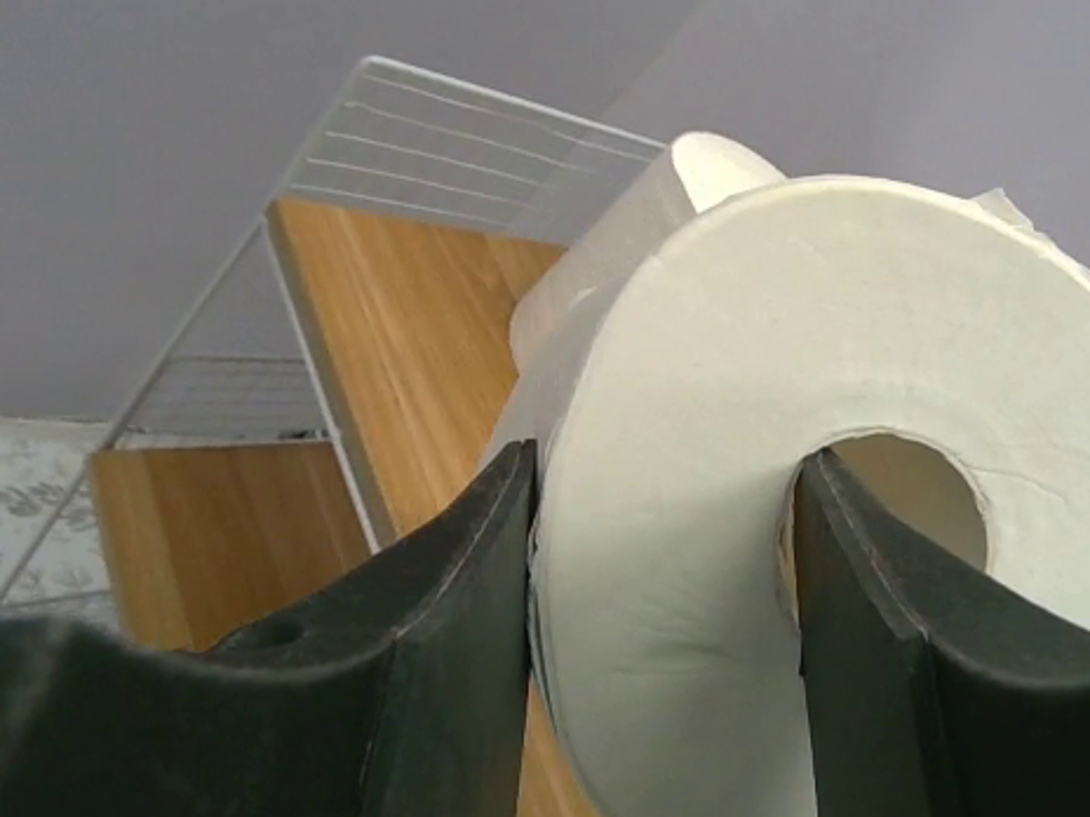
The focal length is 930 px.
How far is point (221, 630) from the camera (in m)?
0.390
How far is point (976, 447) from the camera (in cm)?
14.4
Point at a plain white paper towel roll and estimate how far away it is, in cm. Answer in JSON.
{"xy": [705, 167], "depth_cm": 33.6}
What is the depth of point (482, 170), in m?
0.610
